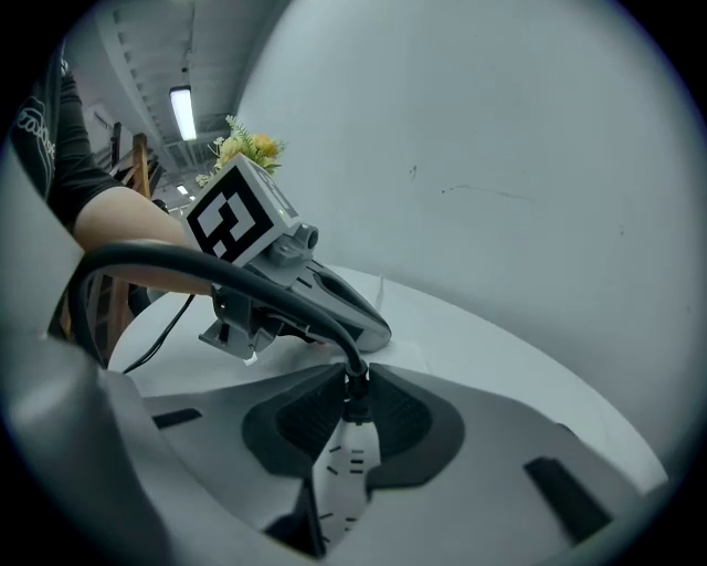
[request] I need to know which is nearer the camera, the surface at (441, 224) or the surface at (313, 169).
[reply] the surface at (441, 224)
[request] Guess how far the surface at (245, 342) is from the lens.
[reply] approximately 12.8 centimeters
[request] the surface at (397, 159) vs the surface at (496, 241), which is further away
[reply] the surface at (397, 159)
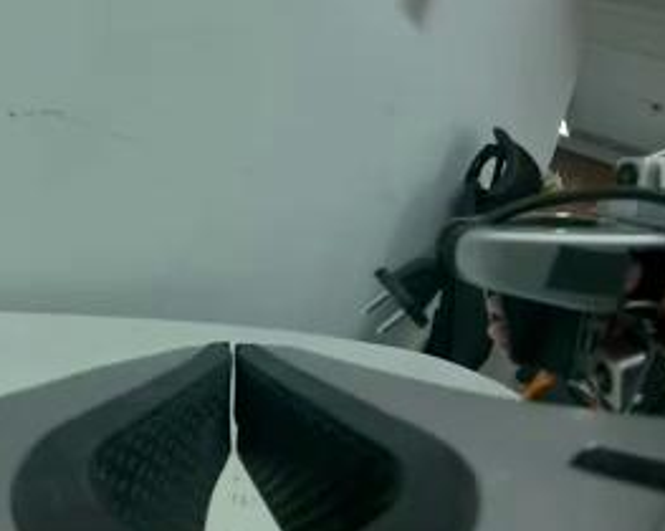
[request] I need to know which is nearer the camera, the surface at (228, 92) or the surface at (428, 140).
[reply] the surface at (228, 92)
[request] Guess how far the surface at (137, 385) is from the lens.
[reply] approximately 8.6 centimeters
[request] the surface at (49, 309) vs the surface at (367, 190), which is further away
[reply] the surface at (367, 190)
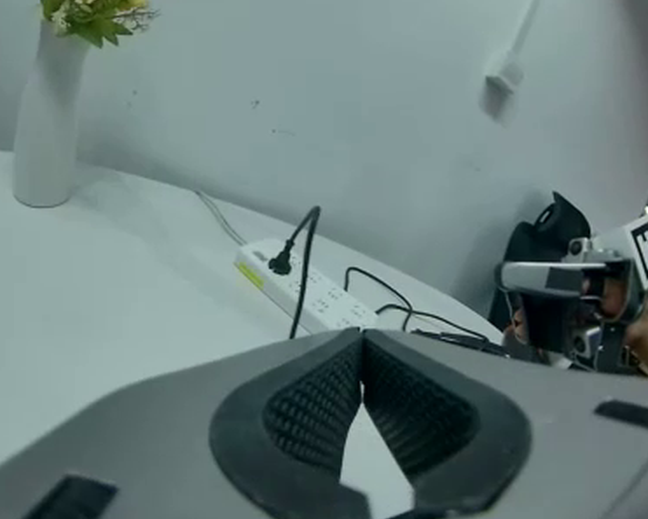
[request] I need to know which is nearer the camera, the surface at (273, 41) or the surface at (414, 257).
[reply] the surface at (273, 41)
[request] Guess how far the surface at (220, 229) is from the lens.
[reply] approximately 46.5 centimeters
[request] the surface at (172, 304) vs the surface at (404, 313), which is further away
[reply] the surface at (404, 313)
